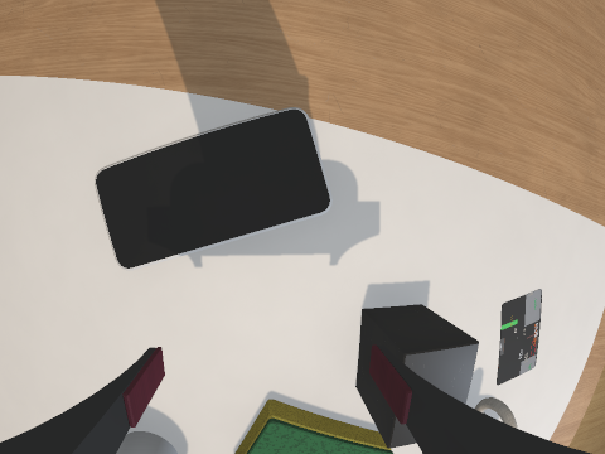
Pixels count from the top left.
Which is nearer to us in this shot, the phone at [213, 188] or the card at [519, 336]? the phone
From the camera's point of view, which is nearer: the point at [351, 28] or the box at [421, 352]? the box at [421, 352]
Let me know the depth of the point at [546, 341]. approx. 268 mm
So how far away from us is the point at [8, 24] in this picture? approx. 180 mm
Are the camera and the point at [219, 143] separated by more than 340 mm? (Y/N) N
is the point at [327, 352] further away than 420 mm from cam
(Y/N) N
how far away is the card at [519, 336] from the phone at [213, 188] approx. 296 mm
